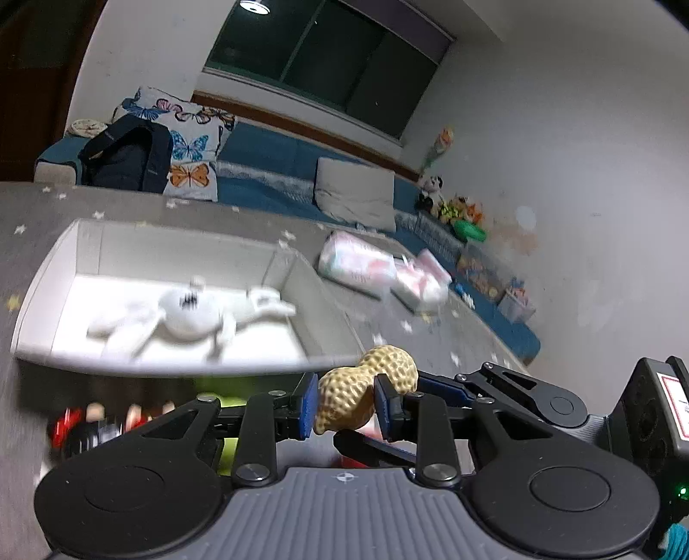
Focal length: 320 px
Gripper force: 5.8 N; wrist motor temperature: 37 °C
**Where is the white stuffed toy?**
The white stuffed toy is inside the open white box on the table.

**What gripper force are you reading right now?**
5.8 N

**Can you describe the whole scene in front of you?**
I see a grey surface with a star pattern, holding an open white box with a soft toy in it and some pink-and-white packages. Behind it is a blue sofa with cushions, a dark backpack and some stuffed toys, below a dark window. In the foreground, black gripper fingers are around a bumpy tan object.

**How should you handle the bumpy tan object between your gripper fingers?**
Hold it gently but securely.

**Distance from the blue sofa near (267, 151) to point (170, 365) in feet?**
6.2

